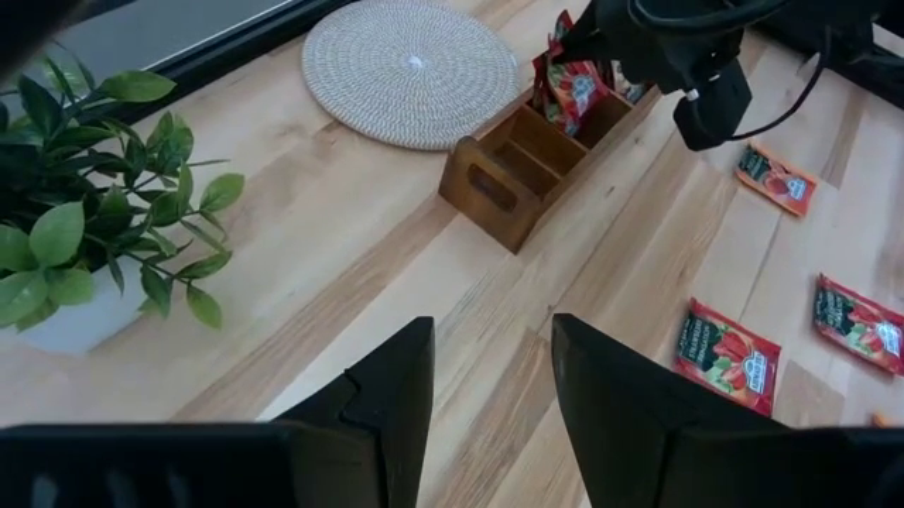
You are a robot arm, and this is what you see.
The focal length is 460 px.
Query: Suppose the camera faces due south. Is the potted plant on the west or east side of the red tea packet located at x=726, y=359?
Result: east
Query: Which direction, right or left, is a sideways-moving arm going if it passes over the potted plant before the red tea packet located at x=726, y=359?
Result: right
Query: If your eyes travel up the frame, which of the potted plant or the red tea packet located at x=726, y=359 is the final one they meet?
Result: the potted plant
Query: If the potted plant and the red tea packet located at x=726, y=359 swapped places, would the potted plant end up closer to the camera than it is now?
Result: no
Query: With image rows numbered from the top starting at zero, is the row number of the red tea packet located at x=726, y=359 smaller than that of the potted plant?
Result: no
